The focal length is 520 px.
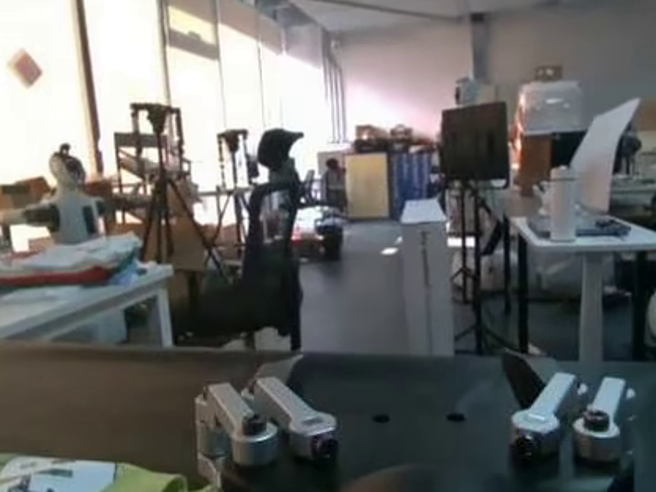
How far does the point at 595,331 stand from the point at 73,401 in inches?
51.41

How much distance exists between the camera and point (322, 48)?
7.982 metres

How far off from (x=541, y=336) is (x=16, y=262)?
2.437 m

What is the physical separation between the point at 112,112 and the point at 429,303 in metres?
4.980

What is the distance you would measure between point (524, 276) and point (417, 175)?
20.008ft

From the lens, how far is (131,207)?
4469 mm

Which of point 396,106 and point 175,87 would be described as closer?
point 175,87

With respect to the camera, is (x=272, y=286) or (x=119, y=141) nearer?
(x=272, y=286)

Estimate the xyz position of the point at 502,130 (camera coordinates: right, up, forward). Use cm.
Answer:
(71.6, 47.5, 206.2)

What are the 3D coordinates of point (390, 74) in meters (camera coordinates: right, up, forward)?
(0.973, 2.634, 7.918)

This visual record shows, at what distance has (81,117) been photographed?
197.66 inches

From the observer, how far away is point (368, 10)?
7551 millimetres

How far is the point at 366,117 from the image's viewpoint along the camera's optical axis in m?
8.122

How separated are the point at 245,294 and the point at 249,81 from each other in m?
6.347

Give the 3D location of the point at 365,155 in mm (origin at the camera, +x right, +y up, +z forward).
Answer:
(606, 1439, 8230)

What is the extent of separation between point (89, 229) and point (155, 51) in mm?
3598

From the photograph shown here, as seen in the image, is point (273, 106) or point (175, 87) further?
point (273, 106)

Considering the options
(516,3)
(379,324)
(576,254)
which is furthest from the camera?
(516,3)

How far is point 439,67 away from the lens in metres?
7.728

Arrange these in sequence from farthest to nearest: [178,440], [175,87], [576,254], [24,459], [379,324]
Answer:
[175,87]
[379,324]
[576,254]
[178,440]
[24,459]

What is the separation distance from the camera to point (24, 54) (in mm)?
4480

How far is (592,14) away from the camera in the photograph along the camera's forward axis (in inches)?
278.46

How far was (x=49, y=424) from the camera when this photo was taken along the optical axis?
0.578 meters
